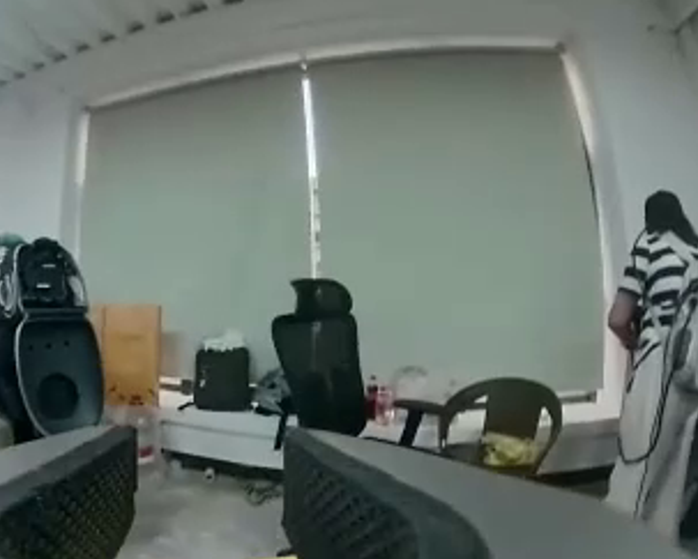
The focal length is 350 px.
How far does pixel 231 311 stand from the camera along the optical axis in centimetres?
222.0

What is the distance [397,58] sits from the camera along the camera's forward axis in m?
2.218

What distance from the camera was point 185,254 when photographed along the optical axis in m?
2.191

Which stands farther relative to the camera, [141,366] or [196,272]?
[196,272]

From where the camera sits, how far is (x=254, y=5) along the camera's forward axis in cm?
194.0

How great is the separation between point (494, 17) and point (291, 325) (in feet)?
7.531

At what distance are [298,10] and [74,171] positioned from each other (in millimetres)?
2050

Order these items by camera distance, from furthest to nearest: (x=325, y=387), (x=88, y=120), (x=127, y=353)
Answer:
(x=88, y=120) → (x=127, y=353) → (x=325, y=387)

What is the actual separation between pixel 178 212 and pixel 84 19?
1628 mm

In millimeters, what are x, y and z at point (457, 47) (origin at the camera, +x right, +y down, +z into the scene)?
(818, -1484, 2182)

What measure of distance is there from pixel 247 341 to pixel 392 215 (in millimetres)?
1222

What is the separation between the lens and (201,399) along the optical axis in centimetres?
197.3

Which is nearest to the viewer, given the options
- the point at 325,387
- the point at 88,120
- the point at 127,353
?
the point at 325,387

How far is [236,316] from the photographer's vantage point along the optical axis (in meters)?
2.220

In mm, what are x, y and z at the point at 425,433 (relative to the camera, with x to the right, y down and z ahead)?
(454, 840, 1985)

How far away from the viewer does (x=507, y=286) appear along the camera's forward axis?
2283 millimetres

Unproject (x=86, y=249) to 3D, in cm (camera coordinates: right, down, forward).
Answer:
(-196.0, -21.9, 213.4)

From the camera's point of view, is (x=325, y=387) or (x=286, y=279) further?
(x=286, y=279)

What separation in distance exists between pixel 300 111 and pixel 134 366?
198.4 centimetres

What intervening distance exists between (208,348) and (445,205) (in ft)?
5.701

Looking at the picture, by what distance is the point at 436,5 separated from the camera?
2.012 m

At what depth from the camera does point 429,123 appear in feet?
7.335

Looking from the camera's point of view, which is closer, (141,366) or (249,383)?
(141,366)
